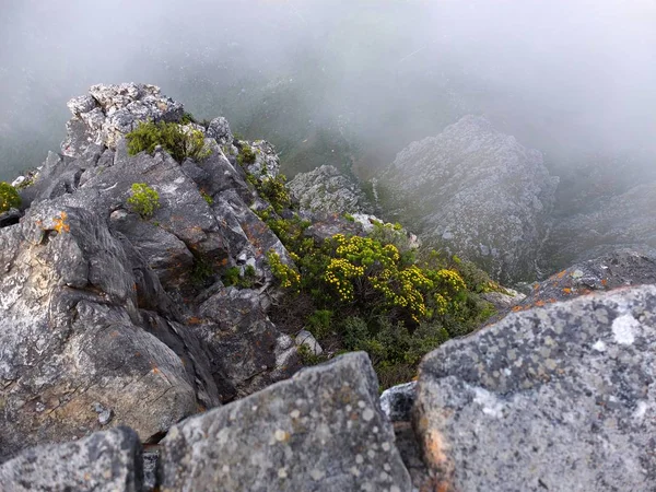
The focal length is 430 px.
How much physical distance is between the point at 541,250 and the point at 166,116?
62.4 metres

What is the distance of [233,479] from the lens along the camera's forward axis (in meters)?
3.48

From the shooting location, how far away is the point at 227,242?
533 inches

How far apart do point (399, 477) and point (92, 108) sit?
106ft

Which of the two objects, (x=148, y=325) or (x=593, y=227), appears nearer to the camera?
(x=148, y=325)

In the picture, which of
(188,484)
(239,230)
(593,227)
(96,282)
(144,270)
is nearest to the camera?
(188,484)

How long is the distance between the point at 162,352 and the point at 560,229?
79.6 metres

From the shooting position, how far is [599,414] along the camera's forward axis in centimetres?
364

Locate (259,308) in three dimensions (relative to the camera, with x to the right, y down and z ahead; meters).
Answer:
(-1.80, 1.65, 11.39)

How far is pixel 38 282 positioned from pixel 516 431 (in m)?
7.11

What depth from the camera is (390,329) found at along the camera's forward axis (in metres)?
13.9

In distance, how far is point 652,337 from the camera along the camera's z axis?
3820mm

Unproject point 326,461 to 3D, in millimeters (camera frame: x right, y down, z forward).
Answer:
(-13, 1750, 3508)

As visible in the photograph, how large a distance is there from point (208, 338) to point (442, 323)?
8.41m

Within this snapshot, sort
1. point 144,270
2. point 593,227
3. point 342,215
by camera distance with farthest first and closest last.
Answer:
point 593,227
point 342,215
point 144,270

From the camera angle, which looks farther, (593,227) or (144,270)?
(593,227)

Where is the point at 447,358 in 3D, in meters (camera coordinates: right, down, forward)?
(1.10, 1.03, 3.99)

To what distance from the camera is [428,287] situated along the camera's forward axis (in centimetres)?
1543

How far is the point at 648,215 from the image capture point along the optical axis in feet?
228

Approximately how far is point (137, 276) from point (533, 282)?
59.7 metres

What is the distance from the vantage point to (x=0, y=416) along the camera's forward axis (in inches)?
248

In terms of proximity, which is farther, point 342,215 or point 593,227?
point 593,227

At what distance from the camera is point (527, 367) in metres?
3.85
